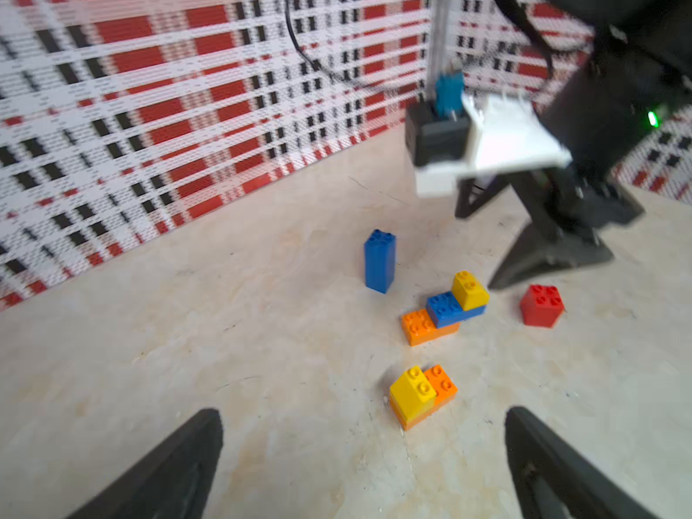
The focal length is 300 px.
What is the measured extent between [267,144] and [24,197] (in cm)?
37.9

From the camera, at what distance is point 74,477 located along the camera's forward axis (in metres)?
0.297

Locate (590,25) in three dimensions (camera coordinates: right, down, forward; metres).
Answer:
(0.127, -0.114, 0.145)

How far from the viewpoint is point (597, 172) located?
17.5cm

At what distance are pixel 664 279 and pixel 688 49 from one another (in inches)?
15.68

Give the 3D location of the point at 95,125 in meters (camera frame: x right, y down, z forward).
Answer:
(-0.362, -0.182, 0.445)

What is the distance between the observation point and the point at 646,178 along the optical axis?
586 millimetres

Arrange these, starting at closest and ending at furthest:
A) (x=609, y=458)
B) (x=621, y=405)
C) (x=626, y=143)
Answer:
(x=626, y=143)
(x=609, y=458)
(x=621, y=405)

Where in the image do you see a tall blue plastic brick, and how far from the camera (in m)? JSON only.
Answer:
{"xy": [379, 260], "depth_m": 0.374}

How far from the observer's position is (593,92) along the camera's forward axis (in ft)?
0.531

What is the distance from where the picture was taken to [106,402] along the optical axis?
1.125ft

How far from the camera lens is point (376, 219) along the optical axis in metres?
0.524

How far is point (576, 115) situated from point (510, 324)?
25.7 cm

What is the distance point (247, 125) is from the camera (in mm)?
594

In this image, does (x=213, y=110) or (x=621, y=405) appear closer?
(x=621, y=405)

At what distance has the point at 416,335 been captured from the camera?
13.48 inches

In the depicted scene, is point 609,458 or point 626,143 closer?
point 626,143

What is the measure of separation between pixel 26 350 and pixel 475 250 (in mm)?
622
